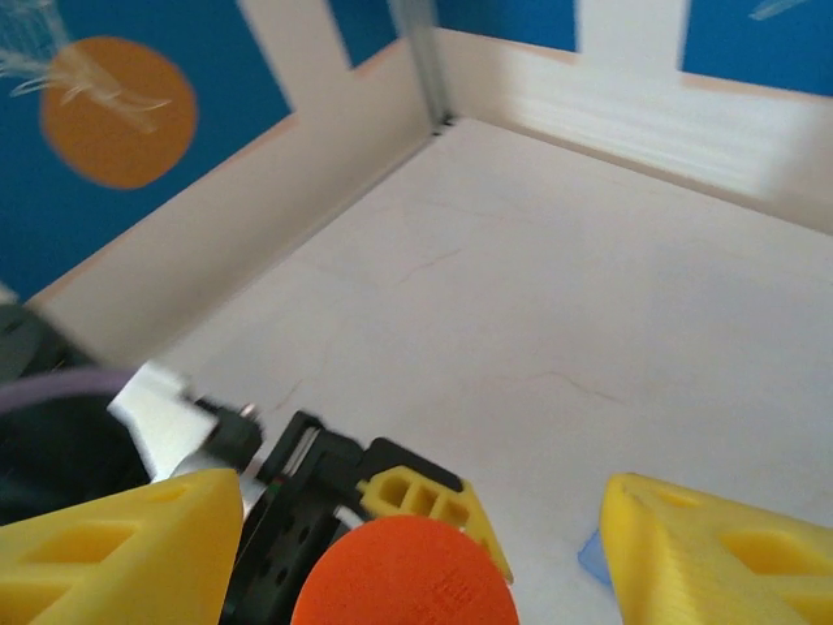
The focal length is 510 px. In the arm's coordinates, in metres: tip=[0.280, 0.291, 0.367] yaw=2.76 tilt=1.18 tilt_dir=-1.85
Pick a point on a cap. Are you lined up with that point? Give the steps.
Cap: pixel (404, 581)
Spot straight below the gripper: (455, 545)
Offset right in the image ≈ -0.011 m
Offset up in the image ≈ -0.008 m
Image right, in the arm's axes = (cos(yaw), sin(yaw)) = (cos(2.76), sin(2.76)) = (-0.928, 0.372)
Image up, in the arm's axes = (-sin(yaw), cos(yaw)) = (-0.372, -0.928)
Move = offset right × image right + offset up × image up = -0.011 × (-0.928, 0.372) + (-0.008) × (-0.372, -0.928) = (0.013, 0.003) m
Goal = tip + move = (0.280, 0.291) + (0.013, 0.003) = (0.293, 0.294) m
Length of the move = √(0.013² + 0.003²) = 0.013 m
Lined up (within 0.02 m)? 0.013 < 0.02, so yes
